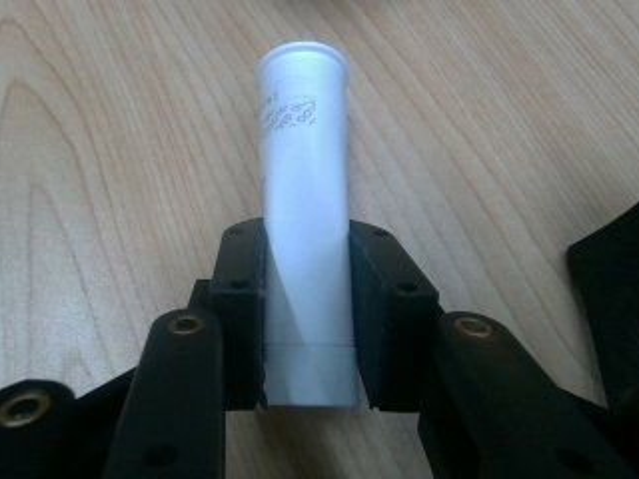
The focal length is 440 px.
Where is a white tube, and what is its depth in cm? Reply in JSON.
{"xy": [302, 180], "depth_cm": 9.6}
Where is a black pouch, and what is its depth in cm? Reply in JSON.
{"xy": [636, 270], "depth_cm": 10.3}
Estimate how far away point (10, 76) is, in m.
0.135
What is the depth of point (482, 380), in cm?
6.0
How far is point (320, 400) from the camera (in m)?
0.095
